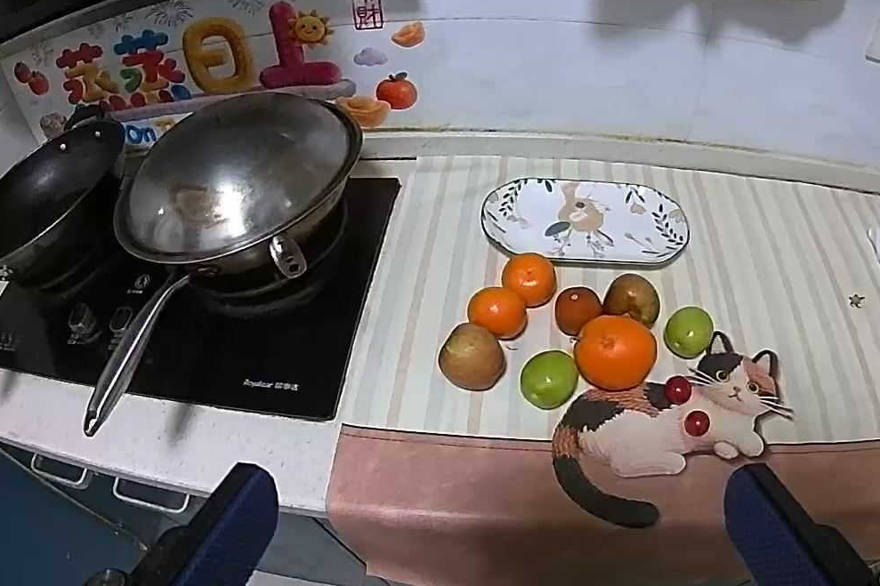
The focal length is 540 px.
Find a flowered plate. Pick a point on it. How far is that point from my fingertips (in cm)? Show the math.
Where the fingertips would meet: at (496, 447), depth ≈ 13.1 cm
Flowered plate: at (606, 223), depth ≈ 71.9 cm
Ahead = object depth − fingertip depth = 71.9 − 13.1 = 58.8 cm
Right of the fingertips ≈ 14.7 cm
Down from the fingertips ≈ -14.7 cm
Total distance = √(ahead² + right² + down²) = √(58.8² + 14.7² + (-14.7)²) = 62.4 cm
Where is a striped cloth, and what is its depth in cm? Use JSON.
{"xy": [779, 255], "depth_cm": 69.4}
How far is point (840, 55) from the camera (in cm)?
62.4
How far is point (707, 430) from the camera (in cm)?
52.9
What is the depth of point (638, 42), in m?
0.67
